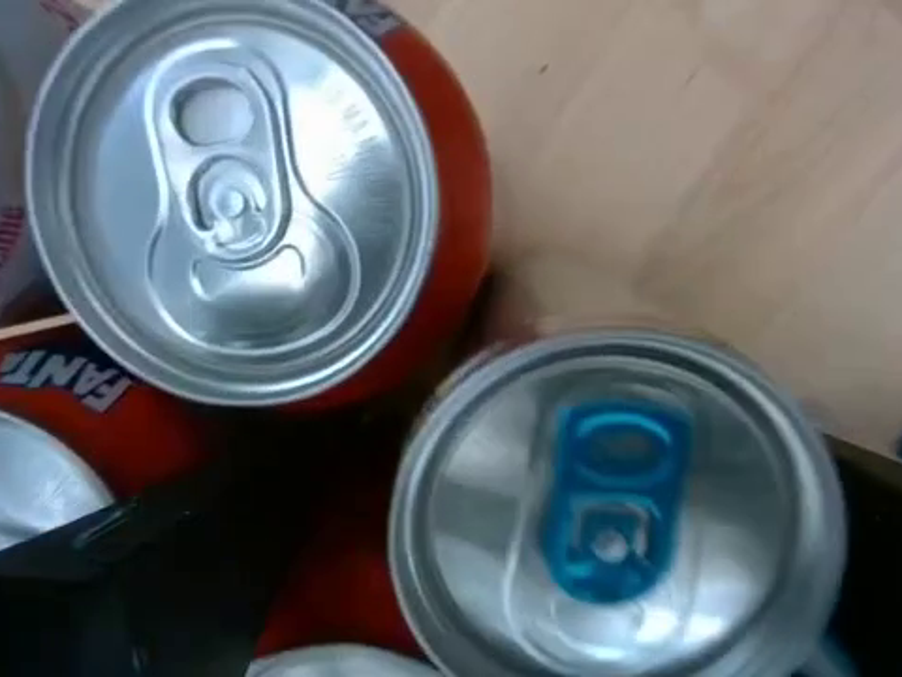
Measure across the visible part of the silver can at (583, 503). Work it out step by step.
True size ≈ 5.3 cm
Edge pixels: (393, 503), (840, 503)
Apparent size = 840 - 393 = 447 px
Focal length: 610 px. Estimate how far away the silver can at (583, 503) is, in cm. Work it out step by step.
Depth = focal length × true size / apparent size = 610 × 5.3 / 447 = 7.2 cm
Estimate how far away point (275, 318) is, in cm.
7.8
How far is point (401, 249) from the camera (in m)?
0.076
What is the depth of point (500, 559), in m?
0.074
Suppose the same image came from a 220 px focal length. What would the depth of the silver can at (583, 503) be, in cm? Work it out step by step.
Depth = focal length × true size / apparent size = 220 × 5.3 / 447 = 2.6 cm
